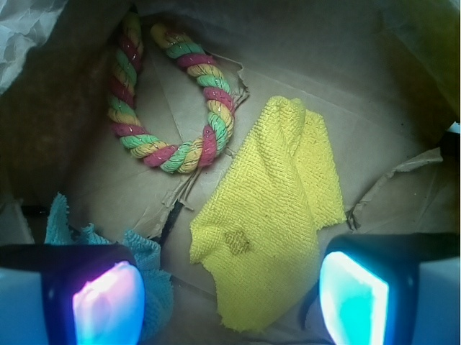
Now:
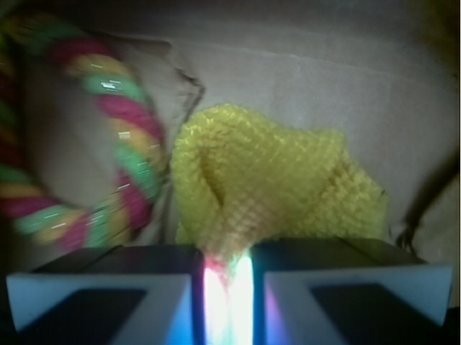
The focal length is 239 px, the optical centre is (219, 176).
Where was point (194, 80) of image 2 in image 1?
[247, 88]
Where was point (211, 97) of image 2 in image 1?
[251, 101]
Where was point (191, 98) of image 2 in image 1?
[241, 98]
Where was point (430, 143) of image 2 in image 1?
[376, 160]
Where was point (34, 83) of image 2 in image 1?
[150, 64]
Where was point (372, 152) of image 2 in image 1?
[338, 156]
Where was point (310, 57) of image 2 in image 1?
[313, 94]
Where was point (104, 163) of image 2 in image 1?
[178, 121]
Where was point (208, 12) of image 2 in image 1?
[262, 57]
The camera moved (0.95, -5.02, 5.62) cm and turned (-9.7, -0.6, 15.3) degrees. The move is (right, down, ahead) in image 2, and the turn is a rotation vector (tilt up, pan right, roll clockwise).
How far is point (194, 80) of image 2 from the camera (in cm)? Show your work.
Match in image 1: (247, 88)
Lens distortion: small
With the camera's turn undone = (247, 88) rotated by (9.7, 0.6, -15.3) degrees = (220, 34)
Disparity in y = 34 − 80 = -46 px
Pixels from centre = 34 − 176 = -142 px
Depth = (focal length × move down − pixels from centre × move ahead) / disparity = (239 × (-5.02) − (-142) × 5.62) / (-46) = (-1199.78 − (-798.04)) / (-46) = -401.74 / (-46) = 8.7 cm
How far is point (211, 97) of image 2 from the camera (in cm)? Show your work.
Match in image 1: (251, 101)
Lens distortion: small
With the camera's turn undone = (251, 101) rotated by (9.7, 0.6, -15.3) degrees = (228, 47)
Disparity in y = 47 − 97 = -50 px
Pixels from centre = 47 − 176 = -129 px
Depth = (focal length × move down − pixels from centre × move ahead) / disparity = (239 × (-5.02) − (-129) × 5.62) / (-50) = (-1199.78 − (-724.98)) / (-50) = -474.8 / (-50) = 9.5 cm
